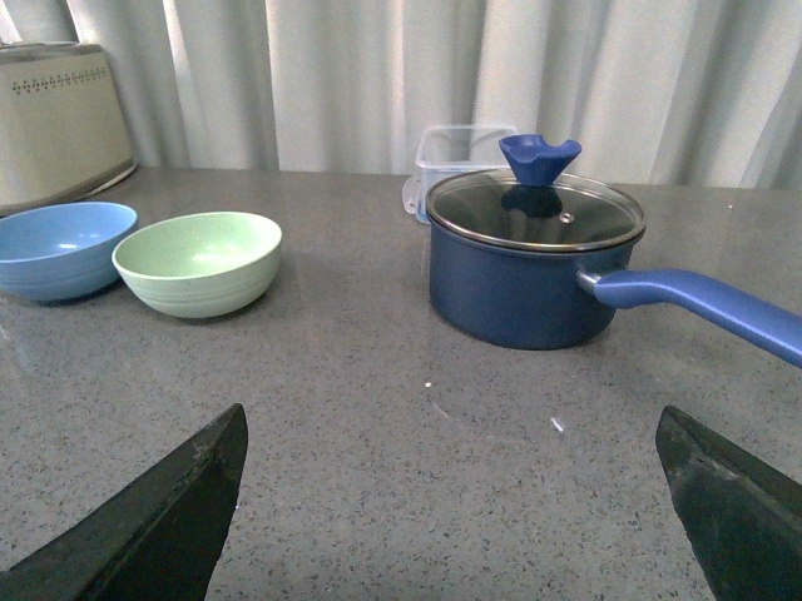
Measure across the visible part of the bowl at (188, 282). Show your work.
True span ≈ 12.4 cm
Edge pixels: (114, 264), (278, 264)
Span in the image = 278 − 114 = 164 px
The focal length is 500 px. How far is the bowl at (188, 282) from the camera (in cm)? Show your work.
Depth = focal length × true span / span in the image = 500 × 12.4 / 164 = 37.8 cm
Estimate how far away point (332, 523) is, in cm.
25.1
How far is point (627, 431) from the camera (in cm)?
30.6
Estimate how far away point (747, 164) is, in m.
0.701
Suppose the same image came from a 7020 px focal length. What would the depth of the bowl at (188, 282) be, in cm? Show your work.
Depth = focal length × true span / span in the image = 7020 × 12.4 / 164 = 530.8 cm
